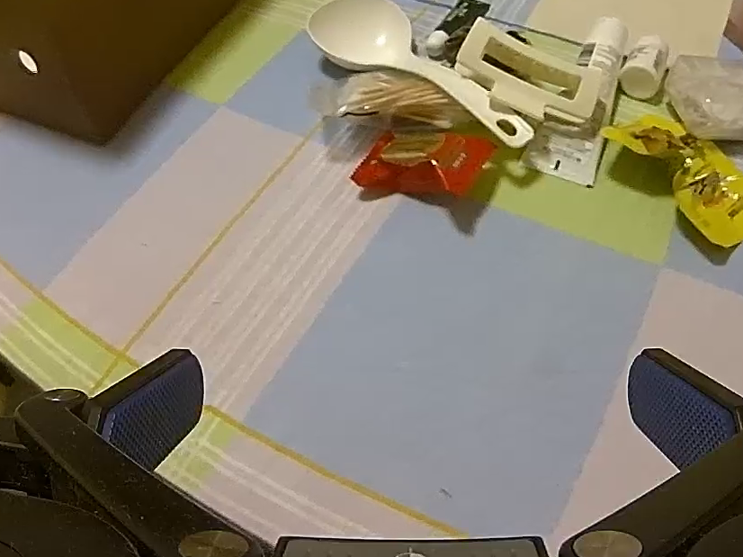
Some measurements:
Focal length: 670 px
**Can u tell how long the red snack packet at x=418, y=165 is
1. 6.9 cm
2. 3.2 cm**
1.

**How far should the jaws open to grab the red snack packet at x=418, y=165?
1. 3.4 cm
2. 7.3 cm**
1.

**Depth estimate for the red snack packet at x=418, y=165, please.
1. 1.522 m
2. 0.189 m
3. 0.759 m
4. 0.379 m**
4.

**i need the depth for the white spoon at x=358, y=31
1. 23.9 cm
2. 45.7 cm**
2.

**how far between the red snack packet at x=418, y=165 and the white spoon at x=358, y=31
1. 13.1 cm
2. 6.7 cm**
1.

